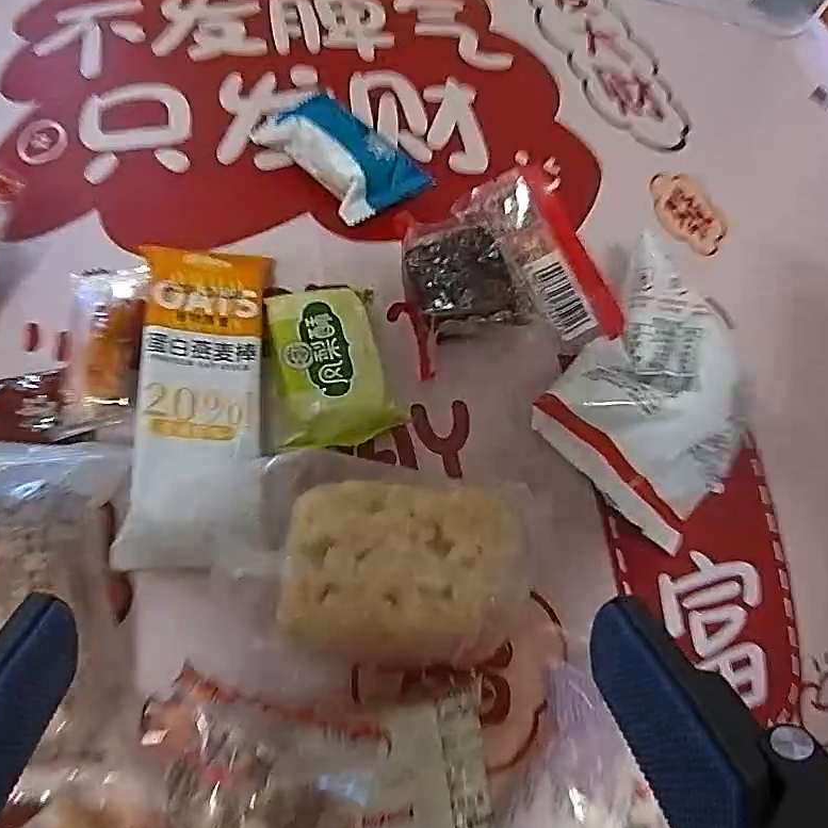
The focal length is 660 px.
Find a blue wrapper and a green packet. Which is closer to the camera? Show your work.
Blue wrapper: at (345, 156), depth ≈ 26.4 cm
Green packet: at (330, 363), depth ≈ 23.7 cm
Compare the depths: 23.7 < 26.4
Answer: green packet
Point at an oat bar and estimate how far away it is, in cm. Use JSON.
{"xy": [197, 391], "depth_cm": 22.5}
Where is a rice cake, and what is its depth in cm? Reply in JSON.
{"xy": [398, 558], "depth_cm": 19.8}
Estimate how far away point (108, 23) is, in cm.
33.2
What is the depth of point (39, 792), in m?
0.17
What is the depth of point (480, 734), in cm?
19.3
